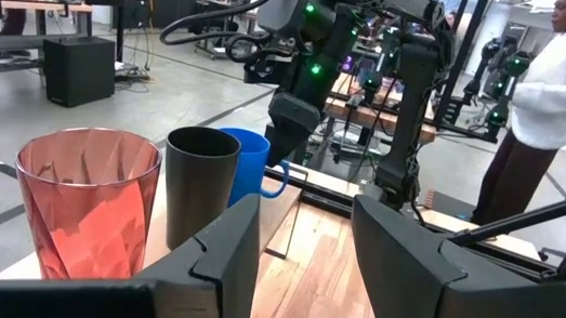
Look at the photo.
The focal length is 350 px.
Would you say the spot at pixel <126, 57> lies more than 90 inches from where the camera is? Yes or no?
Yes.

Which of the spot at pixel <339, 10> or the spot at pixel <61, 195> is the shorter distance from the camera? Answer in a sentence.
Weighing the spot at pixel <339, 10> against the spot at pixel <61, 195> for camera distance, the nearer is the spot at pixel <61, 195>.

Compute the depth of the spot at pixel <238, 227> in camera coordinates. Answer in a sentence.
The depth of the spot at pixel <238, 227> is 3.2 inches.

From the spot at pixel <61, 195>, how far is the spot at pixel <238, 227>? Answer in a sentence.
In the real scene, the spot at pixel <61, 195> and the spot at pixel <238, 227> are separated by 7.2 inches, point to point.

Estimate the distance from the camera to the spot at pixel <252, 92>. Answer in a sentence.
From where the picture was taken, the spot at pixel <252, 92> is about 185.1 inches away.

